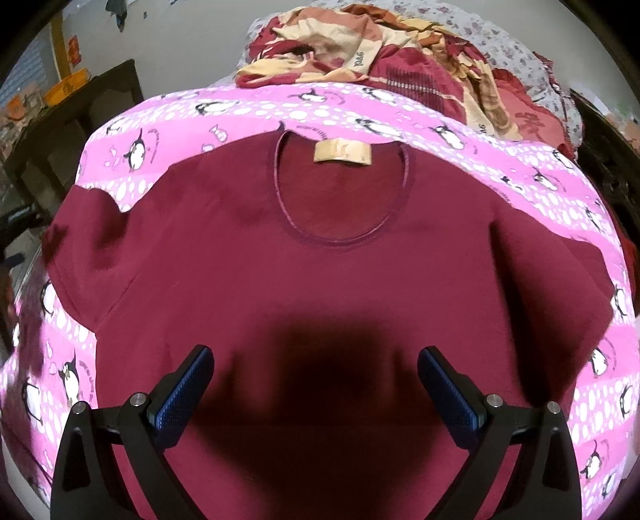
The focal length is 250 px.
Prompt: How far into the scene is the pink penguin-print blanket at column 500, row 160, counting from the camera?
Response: 0.255 m

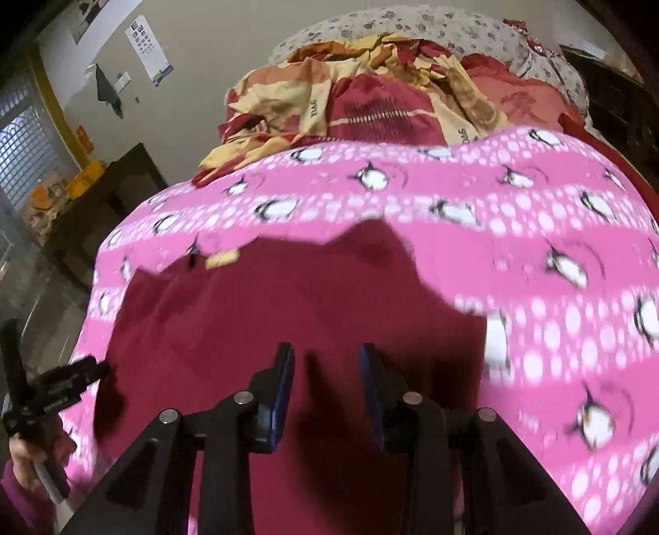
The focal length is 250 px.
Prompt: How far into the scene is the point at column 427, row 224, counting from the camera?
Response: 0.206 m

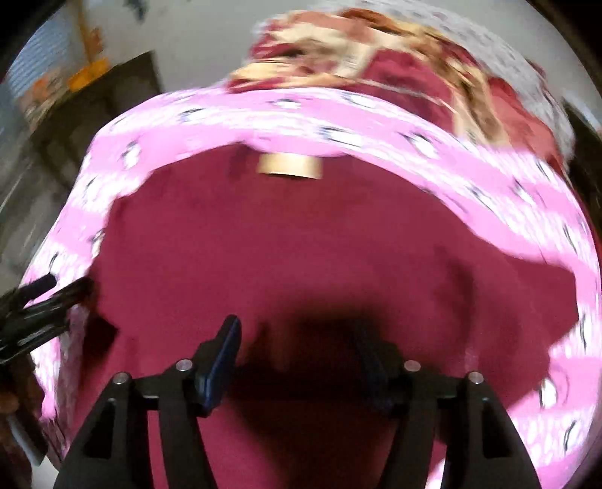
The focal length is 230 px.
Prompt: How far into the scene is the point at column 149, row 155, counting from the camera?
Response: 0.232 m

